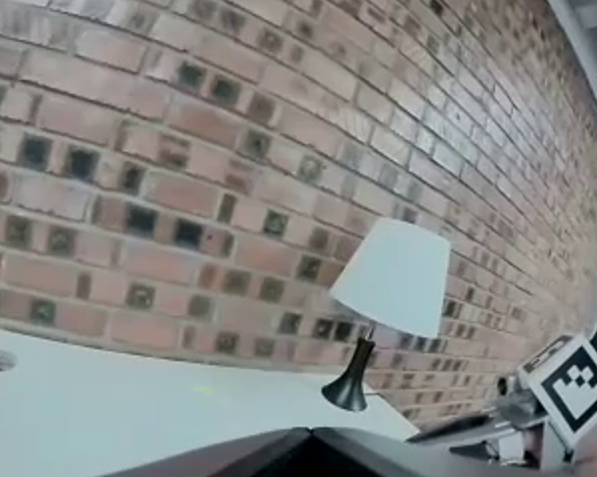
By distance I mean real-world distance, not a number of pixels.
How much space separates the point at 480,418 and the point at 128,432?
389 millimetres

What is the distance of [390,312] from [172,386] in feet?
1.206

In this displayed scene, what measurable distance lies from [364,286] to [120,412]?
40.5cm

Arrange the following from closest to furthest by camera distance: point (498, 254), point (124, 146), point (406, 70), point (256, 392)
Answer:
1. point (124, 146)
2. point (256, 392)
3. point (406, 70)
4. point (498, 254)

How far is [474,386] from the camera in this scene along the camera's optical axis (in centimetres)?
96.8

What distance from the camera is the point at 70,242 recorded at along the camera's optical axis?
39.9 centimetres

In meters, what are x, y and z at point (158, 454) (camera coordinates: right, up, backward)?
(-0.162, -0.244, -0.274)

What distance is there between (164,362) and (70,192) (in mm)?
318

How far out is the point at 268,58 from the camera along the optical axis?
493 mm

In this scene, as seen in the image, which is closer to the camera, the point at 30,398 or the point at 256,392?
the point at 30,398

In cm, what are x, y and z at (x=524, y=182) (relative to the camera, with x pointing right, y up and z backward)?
(77.6, 21.0, -90.1)

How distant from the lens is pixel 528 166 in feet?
2.960

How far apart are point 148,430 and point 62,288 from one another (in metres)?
0.264

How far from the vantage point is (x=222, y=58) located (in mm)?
461

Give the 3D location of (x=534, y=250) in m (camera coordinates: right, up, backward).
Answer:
(0.925, -0.027, -1.008)

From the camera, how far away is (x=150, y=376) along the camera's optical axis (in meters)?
0.417

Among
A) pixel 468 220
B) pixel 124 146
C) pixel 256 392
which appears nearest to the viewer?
pixel 124 146

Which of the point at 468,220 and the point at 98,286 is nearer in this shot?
the point at 98,286

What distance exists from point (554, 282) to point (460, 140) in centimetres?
101.0

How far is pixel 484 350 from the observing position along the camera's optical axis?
948 millimetres

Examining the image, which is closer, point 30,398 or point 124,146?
point 30,398

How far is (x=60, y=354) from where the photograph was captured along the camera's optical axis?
369mm

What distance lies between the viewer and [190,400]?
1.306 ft
